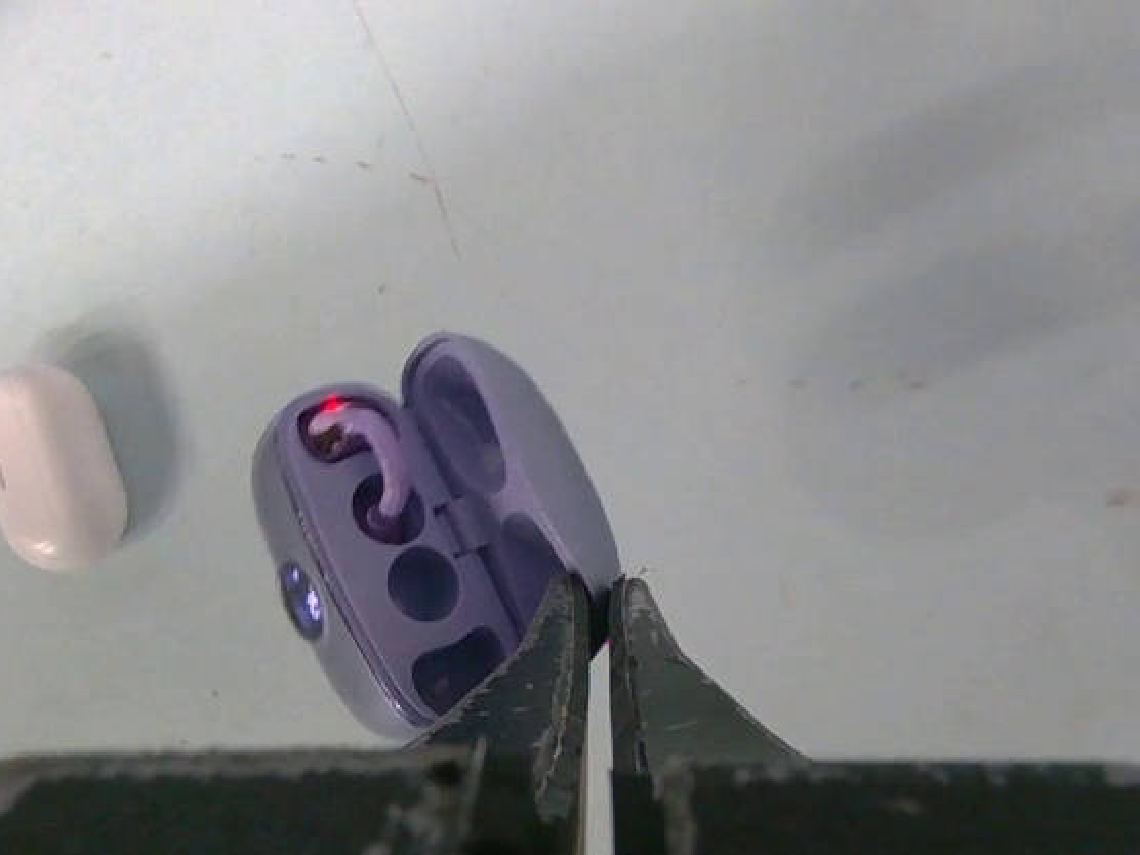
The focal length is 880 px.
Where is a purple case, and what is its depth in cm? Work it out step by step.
Position in the image: (415, 609)
Endpoints: (288, 609), (564, 431)
Span in the image = sqrt((564 - 288)^2 + (609 - 431)^2) = 328 px
Physical span: about 5.6 cm
Distance = focal length * physical span / span in the image = 880 * 5.6 / 328 = 15.0 cm
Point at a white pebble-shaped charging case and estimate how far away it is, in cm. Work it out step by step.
Position in the image: (58, 493)
Endpoints: (17, 367), (81, 566)
Span in the image = sqrt((81 - 17)^2 + (566 - 367)^2) = 209 px
Physical span: about 6.5 cm
Distance = focal length * physical span / span in the image = 880 * 6.5 / 209 = 27.4 cm
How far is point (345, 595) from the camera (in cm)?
14.2
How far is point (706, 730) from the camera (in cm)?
8.3
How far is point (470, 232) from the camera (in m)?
0.262
